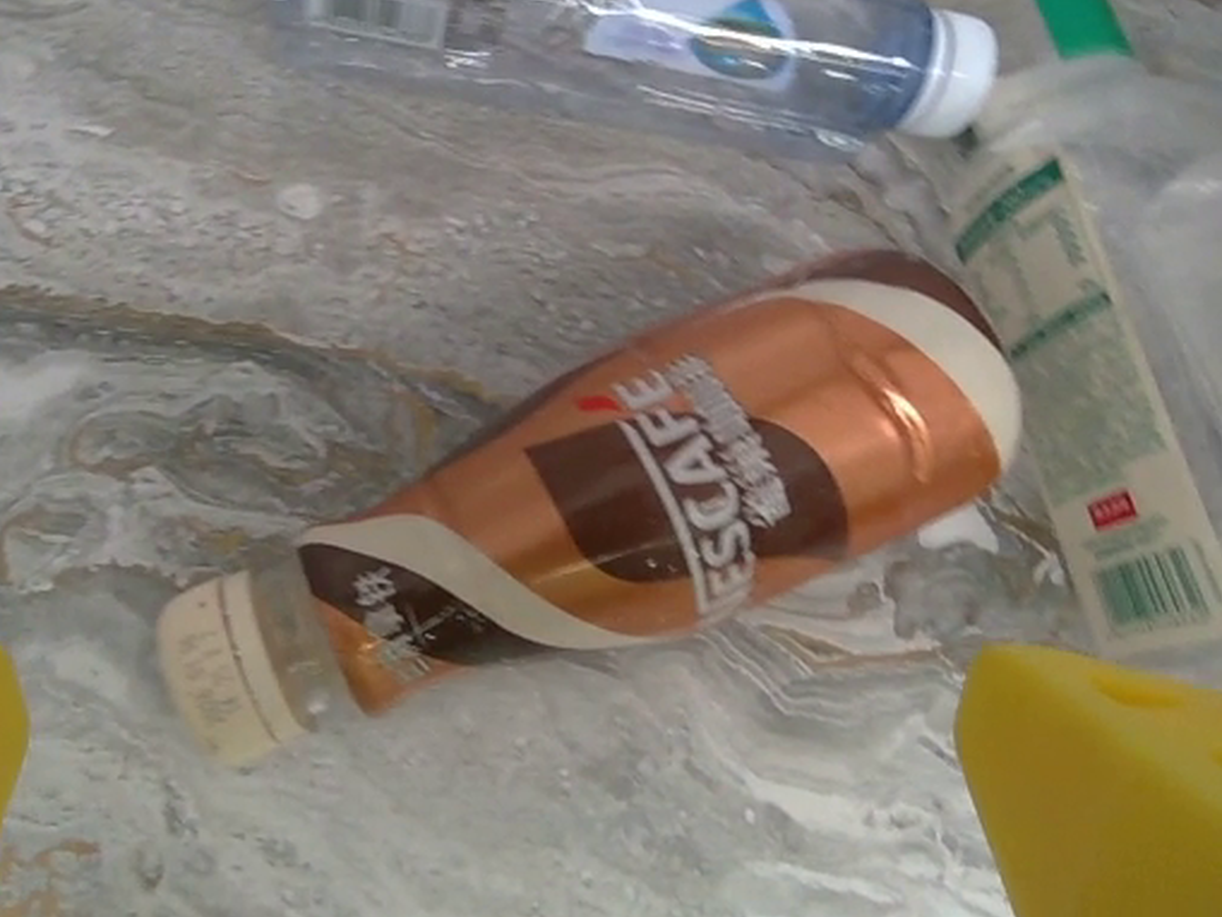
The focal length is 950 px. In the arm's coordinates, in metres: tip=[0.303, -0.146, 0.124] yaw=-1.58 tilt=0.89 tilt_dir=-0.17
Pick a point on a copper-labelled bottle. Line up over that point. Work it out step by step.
Copper-labelled bottle: at (781, 428)
Spot straight below the gripper: (380, 738)
Offset right in the picture ≈ 0.063 m
Offset up in the picture ≈ 0.050 m
Picture right, in the arm's axes = (cos(yaw), sin(yaw)) = (cos(-1.58), sin(-1.58)) = (-0.009, -1.000)
Picture up, in the arm's axes = (-sin(yaw), cos(yaw)) = (1.000, -0.009)
Move = offset right · picture right + offset up · picture up = 0.063 · (-0.009, -1.000) + 0.050 · (1.000, -0.009) = (0.049, -0.063) m
New position = tip + move = (0.303, -0.146) + (0.049, -0.063) = (0.352, -0.209) m
Length of the move = √(0.049² + (-0.063)²) = 0.080 m
Lined up before the move (within 0.02 m)? 0.080 ≥ 0.02, so no
